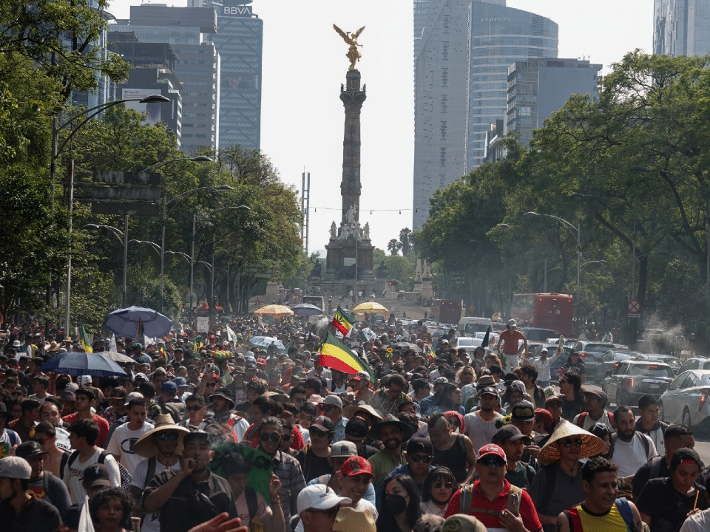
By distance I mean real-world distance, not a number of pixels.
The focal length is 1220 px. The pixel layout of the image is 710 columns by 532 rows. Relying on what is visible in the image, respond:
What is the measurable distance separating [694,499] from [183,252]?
190 feet

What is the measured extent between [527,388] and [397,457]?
6454 mm

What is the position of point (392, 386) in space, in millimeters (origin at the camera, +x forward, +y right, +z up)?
(11936, 364, -1172)

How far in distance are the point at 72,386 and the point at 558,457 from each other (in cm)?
648

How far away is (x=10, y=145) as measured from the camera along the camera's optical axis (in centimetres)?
2227

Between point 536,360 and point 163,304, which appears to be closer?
point 536,360

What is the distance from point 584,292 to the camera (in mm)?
73269

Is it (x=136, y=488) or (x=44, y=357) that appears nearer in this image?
(x=136, y=488)

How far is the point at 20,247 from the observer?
2430cm

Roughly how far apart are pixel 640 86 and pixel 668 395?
27.5 m

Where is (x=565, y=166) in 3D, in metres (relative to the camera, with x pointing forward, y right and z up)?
(51.10, 8.76, 4.14)

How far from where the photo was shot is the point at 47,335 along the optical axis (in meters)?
30.8

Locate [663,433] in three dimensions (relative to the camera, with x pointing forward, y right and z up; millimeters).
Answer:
(10422, 2614, -1422)

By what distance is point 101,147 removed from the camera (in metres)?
49.8

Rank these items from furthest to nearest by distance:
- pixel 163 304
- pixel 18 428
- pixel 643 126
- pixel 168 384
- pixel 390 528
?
1. pixel 163 304
2. pixel 643 126
3. pixel 168 384
4. pixel 18 428
5. pixel 390 528

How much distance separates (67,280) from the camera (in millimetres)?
26817

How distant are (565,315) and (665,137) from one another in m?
11.0

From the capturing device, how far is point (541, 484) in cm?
795

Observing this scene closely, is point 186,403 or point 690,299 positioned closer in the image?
point 186,403

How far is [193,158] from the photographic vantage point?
115ft

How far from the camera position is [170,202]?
45.2 metres

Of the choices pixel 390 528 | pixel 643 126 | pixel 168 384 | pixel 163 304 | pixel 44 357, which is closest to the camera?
pixel 390 528

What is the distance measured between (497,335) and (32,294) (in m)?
22.8
